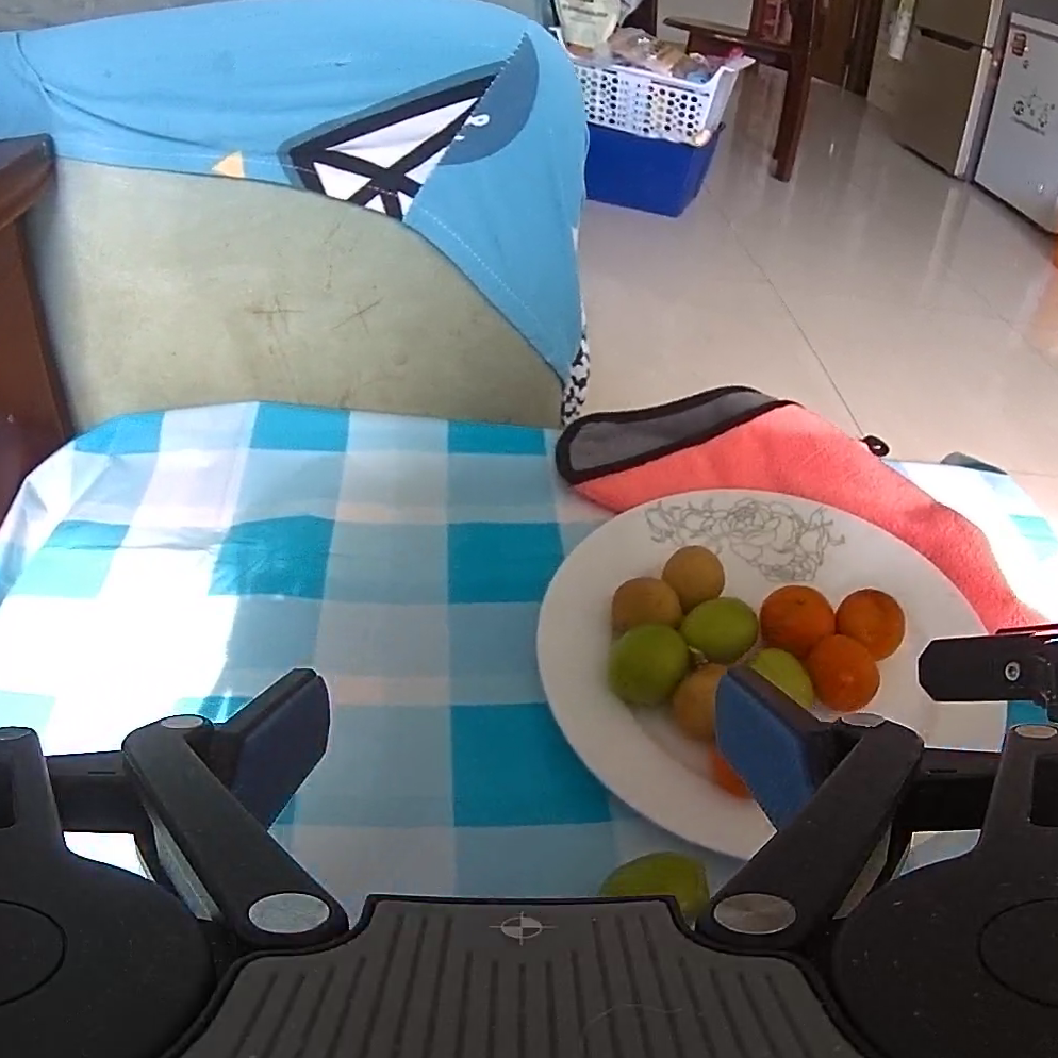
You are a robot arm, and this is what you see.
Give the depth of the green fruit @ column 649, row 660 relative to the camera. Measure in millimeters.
The depth is 292 mm.
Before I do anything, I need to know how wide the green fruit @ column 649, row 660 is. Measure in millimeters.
29 mm, roughly.
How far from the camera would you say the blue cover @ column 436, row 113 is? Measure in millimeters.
361 mm or so.
